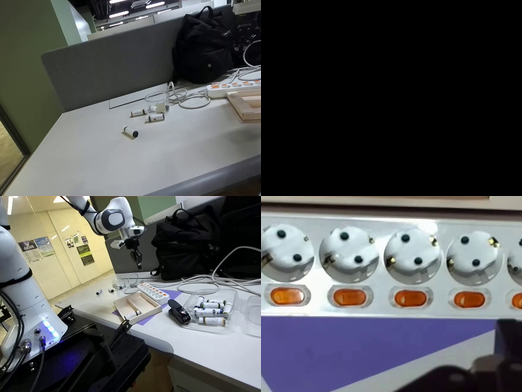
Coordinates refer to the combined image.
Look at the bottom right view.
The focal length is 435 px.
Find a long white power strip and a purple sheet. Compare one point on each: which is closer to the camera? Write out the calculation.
Long white power strip: at (381, 278), depth ≈ 29.7 cm
Purple sheet: at (341, 351), depth ≈ 36.1 cm
Depths: 29.7 < 36.1
Closer: long white power strip
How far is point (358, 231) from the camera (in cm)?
29.9
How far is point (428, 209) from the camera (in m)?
0.30
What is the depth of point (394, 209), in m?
0.30
